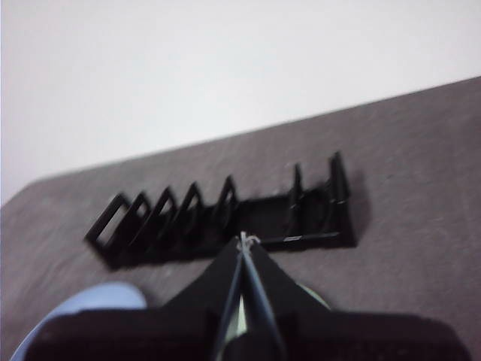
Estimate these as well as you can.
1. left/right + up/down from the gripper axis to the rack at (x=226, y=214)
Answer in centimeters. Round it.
The gripper should go 3cm left and 18cm down.
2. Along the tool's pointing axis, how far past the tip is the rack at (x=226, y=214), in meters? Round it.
0.37m forward.
